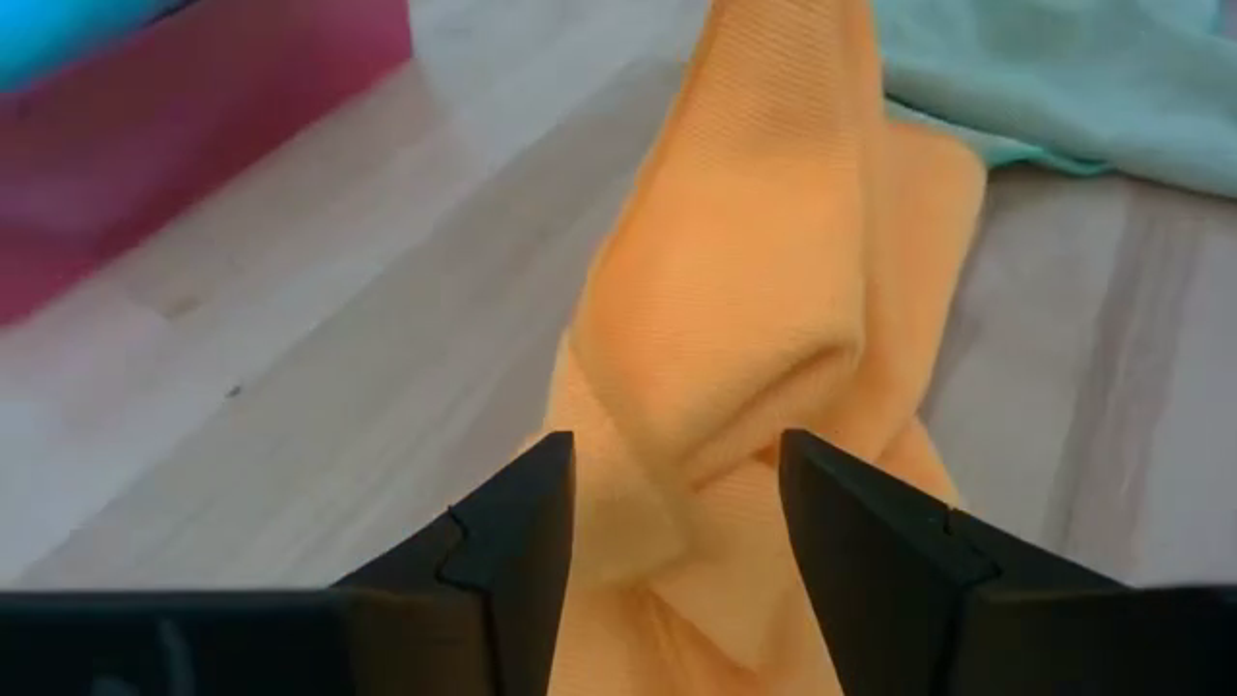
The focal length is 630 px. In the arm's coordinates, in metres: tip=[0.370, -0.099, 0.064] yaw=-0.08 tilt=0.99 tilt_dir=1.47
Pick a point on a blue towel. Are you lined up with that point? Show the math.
Blue towel: pixel (49, 37)
Spot straight below the gripper: (665, 532)
Offset right in the picture ≈ -0.199 m
Offset up in the picture ≈ 0.155 m
Picture right, in the arm's axes = (cos(yaw), sin(yaw)) = (cos(-0.08), sin(-0.08)) = (0.997, -0.080)
Picture up, in the arm's axes = (-sin(yaw), cos(yaw)) = (0.080, 0.997)
Move = offset right · picture right + offset up · picture up = -0.199 · (0.997, -0.080) + 0.155 · (0.080, 0.997) = (-0.186, 0.170) m
New position = tip + move = (0.370, -0.099) + (-0.186, 0.170) = (0.184, 0.071) m
Length of the move = √((-0.186)² + 0.170²) = 0.252 m
Lined up (within 0.02 m)? 0.252 ≥ 0.02, so no
